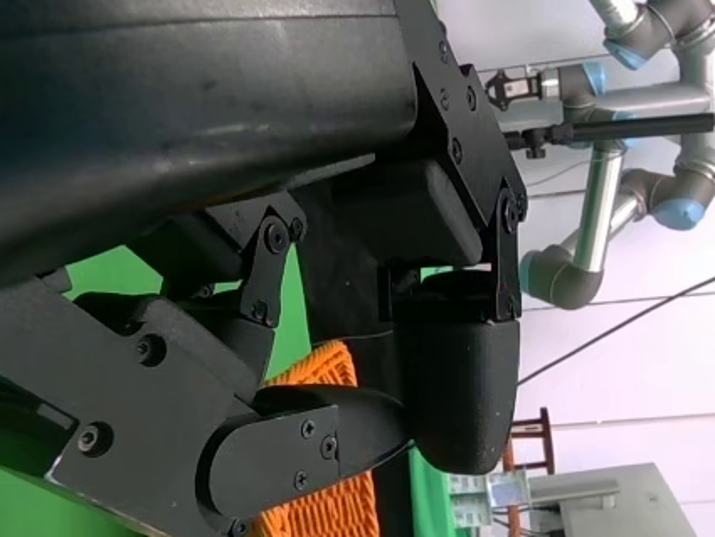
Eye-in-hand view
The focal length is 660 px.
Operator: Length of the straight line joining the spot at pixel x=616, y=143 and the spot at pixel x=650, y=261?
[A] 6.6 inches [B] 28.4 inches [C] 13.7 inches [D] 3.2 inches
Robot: [B]
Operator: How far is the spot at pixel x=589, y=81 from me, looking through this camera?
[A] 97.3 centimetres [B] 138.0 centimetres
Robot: [B]
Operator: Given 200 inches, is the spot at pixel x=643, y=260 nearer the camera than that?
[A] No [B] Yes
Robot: [B]
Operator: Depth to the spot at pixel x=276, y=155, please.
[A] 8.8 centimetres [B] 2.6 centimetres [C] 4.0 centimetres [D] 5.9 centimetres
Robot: [A]
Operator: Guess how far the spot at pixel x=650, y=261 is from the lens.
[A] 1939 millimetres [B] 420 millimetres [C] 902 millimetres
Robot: [A]
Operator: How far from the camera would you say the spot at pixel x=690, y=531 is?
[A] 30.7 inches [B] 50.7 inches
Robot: [B]
